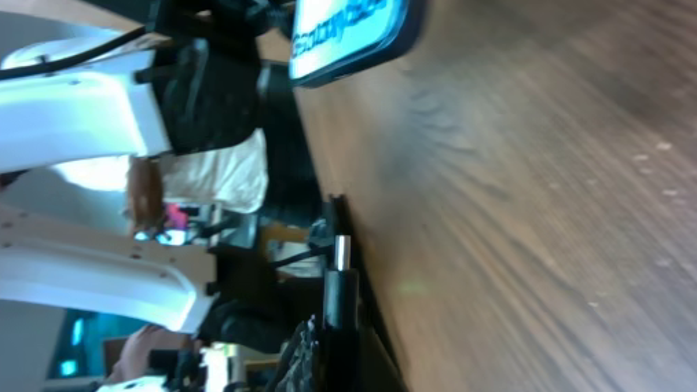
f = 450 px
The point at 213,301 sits 38.9 cm from the camera.
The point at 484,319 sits 28.5 cm from the camera.
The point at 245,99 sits 27.6 cm from the camera.
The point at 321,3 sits 13.0 cm from the camera.
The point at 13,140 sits 27.4 cm from the camera.
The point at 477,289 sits 29.3 cm from the camera.
